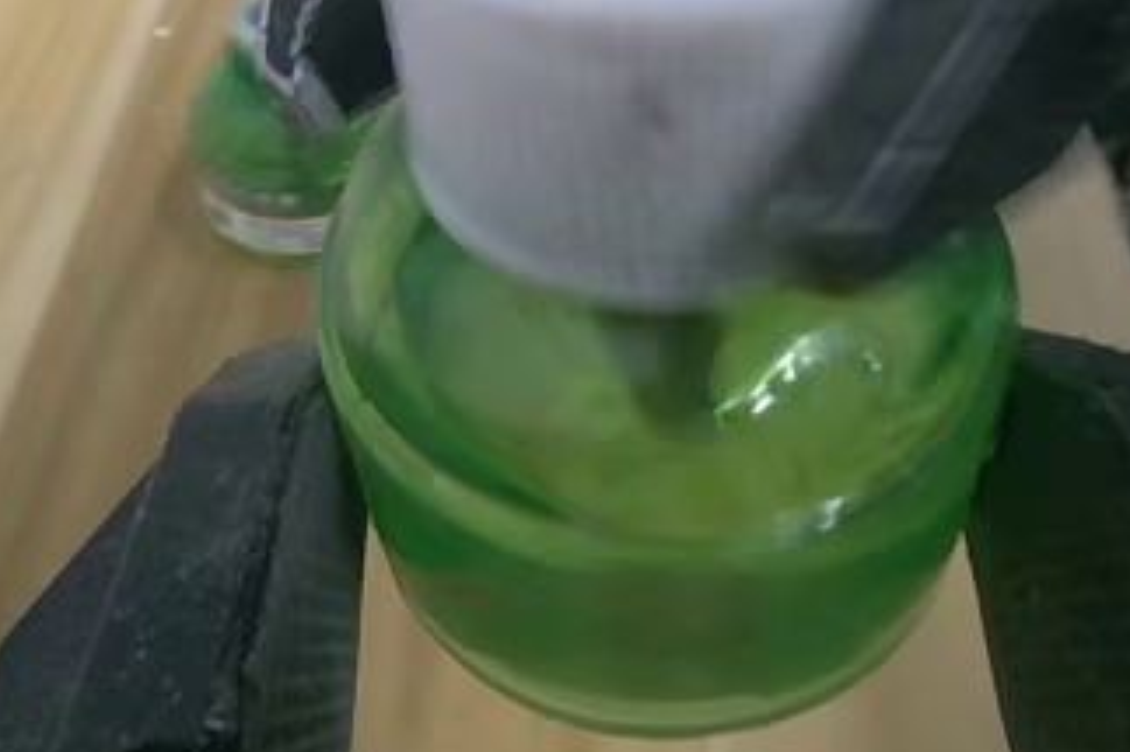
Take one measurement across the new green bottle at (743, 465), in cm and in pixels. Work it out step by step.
Real size ≈ 3.8 cm
Edge pixels: (331, 391), (968, 506)
Size in pixels = √((968 − 331)² + (506 − 391)²) = 647 px
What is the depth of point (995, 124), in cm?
6.3
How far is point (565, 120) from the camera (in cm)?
6.1
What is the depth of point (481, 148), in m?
0.064
